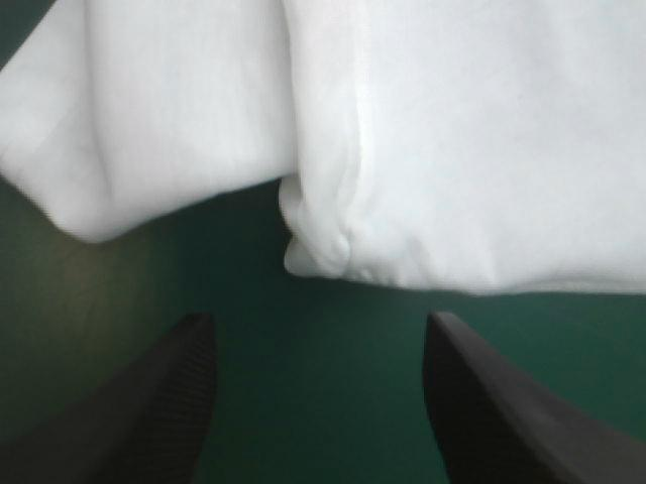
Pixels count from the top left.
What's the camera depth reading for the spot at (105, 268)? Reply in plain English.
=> It's roughly 0.160 m from the lens.
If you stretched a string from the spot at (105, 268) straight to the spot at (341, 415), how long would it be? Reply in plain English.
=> About 0.093 m.
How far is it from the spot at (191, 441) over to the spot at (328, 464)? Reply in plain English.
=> Just about 0.090 m.
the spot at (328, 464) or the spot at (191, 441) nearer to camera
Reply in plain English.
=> That would be the spot at (191, 441).
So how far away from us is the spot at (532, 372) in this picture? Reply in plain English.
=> About 0.179 m from the camera.
